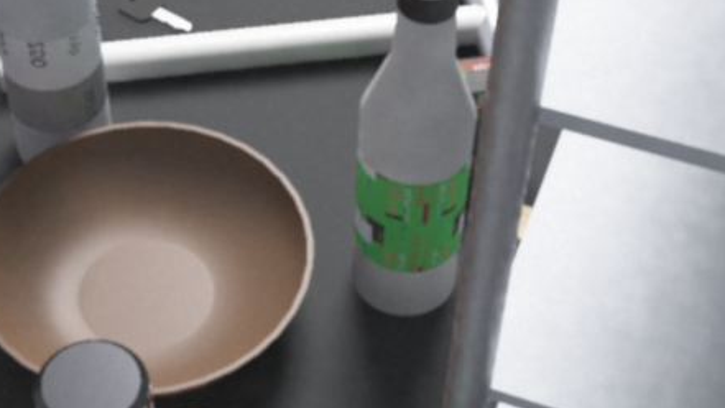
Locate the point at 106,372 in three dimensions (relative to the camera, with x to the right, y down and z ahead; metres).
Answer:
(-0.117, 0.077, 0.716)

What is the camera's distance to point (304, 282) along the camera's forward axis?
86.3cm

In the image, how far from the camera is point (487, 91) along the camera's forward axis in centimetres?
53.0

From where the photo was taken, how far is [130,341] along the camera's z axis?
34.82 inches

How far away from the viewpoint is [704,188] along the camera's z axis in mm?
739

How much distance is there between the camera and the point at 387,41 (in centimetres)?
102.4

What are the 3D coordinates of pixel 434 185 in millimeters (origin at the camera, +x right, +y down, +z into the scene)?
(37, -10, 822)

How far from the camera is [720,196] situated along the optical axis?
0.74 meters

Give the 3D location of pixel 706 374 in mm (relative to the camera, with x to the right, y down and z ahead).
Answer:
(143, 71, 674)

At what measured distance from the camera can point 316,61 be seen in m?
1.03

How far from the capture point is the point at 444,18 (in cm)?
75.3

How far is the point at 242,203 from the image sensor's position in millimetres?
930
